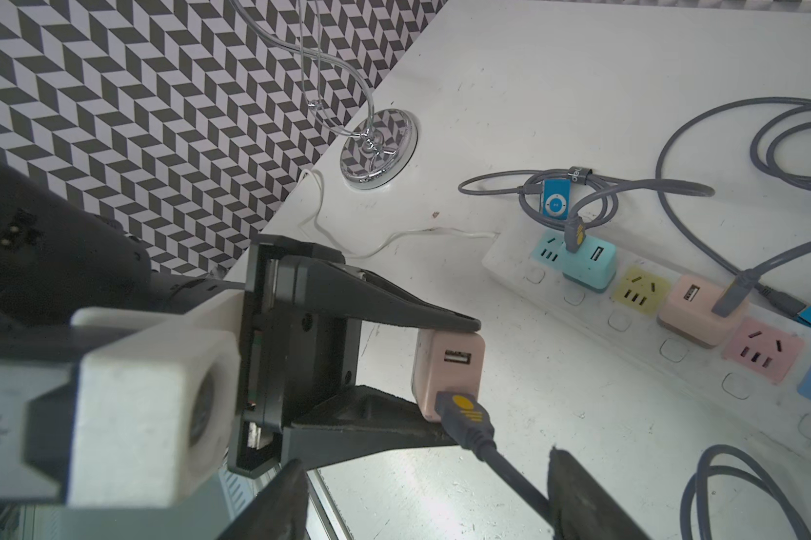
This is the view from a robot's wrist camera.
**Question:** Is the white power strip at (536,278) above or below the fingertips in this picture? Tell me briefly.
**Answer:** In the picture, the white power strip at (536,278) is above the fingertips.

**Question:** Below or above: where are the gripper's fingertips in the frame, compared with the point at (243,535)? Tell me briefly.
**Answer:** The gripper's fingertips appear above the point at (243,535) in the frame.

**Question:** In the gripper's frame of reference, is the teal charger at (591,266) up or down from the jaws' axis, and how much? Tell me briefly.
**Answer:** Move the gripper 2.8 centimeters down.

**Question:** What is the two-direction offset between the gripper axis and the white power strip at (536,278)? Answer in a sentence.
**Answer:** It's 12.8 centimeters to the right and 5.5 centimeters down in the gripper's frame.

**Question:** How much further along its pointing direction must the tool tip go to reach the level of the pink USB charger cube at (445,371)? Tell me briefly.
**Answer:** That'd be 5.2 centimeters.

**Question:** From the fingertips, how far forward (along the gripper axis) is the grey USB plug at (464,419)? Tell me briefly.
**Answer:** Roughly 2.6 centimeters.

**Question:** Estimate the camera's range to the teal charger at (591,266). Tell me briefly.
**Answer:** Roughly 29.0 centimeters.

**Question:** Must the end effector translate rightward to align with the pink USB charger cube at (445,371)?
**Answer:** Yes

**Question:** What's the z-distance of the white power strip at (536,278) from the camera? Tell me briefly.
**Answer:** About 33.2 centimeters from the camera.

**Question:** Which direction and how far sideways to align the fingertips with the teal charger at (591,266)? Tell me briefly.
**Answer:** My estimate is 15.9 centimeters to the right.

